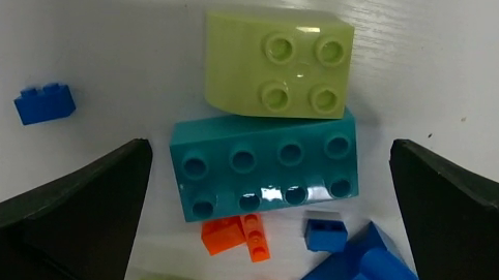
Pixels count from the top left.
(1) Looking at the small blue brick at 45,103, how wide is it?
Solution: Around 1.1 cm
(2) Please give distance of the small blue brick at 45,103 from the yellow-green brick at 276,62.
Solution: Around 8.0 cm
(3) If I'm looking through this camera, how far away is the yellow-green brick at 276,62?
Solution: Around 12.6 cm
